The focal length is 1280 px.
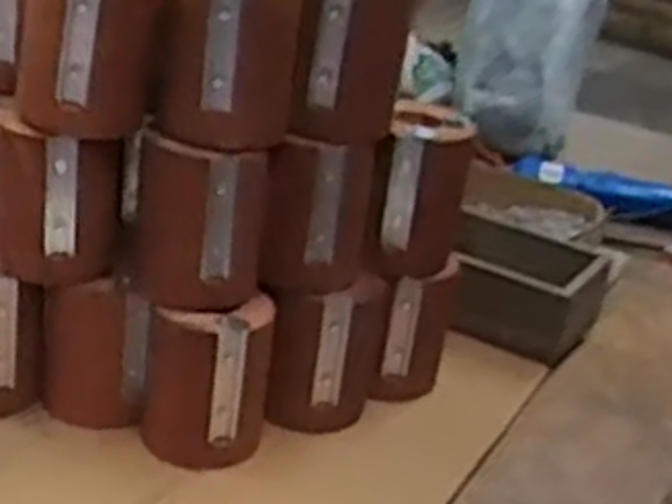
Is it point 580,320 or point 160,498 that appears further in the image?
point 580,320

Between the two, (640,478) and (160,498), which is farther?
(640,478)

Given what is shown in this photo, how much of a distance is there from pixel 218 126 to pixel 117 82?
66mm

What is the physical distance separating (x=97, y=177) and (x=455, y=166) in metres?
0.235

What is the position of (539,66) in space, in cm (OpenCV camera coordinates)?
(20.4, -18.7, 133.3)

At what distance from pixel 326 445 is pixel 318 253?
0.136 metres

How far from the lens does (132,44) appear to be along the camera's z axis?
2.484ft

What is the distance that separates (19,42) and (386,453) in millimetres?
375

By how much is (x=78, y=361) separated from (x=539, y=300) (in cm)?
34.7

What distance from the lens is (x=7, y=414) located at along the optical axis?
32.47 inches

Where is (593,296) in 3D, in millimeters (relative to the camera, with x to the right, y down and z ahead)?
(204, 36, 1045)

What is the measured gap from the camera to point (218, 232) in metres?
0.772

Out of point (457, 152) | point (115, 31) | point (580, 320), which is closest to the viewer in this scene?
point (115, 31)

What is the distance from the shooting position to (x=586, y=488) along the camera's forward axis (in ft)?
2.933

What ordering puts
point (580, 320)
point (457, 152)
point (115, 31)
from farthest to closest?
point (580, 320)
point (457, 152)
point (115, 31)

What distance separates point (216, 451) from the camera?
80.6cm

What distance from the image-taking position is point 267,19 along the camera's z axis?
0.751 meters

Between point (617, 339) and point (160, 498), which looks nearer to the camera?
point (160, 498)

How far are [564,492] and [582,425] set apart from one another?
10.2 centimetres

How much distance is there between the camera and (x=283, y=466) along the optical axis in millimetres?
840

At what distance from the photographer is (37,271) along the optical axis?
788 millimetres

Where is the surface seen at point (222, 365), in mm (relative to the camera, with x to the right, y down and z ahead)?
(-70, 70, 787)

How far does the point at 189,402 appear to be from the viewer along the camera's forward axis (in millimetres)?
801
